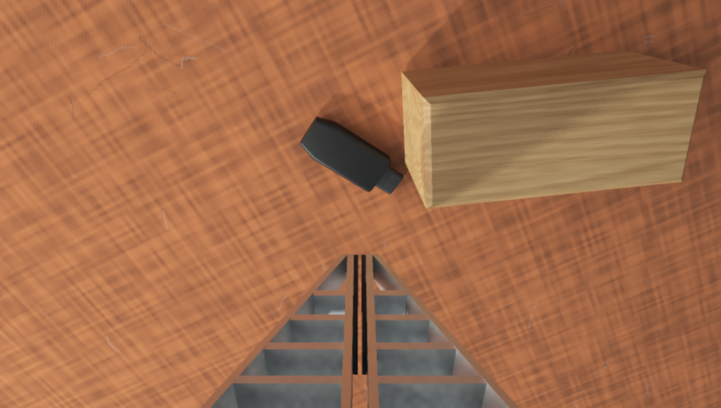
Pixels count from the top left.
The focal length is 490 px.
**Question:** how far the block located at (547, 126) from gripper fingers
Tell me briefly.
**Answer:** Distance is 0.06 meters.

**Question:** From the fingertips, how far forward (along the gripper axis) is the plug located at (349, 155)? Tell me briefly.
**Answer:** Estimated 0.04 meters.

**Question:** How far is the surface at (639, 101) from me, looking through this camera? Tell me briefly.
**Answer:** Close to 0.12 meters.

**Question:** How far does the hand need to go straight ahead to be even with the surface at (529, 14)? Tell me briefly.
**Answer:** Estimated 0.06 meters.

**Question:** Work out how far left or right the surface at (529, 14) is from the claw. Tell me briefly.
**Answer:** 0.05 meters right, approximately.

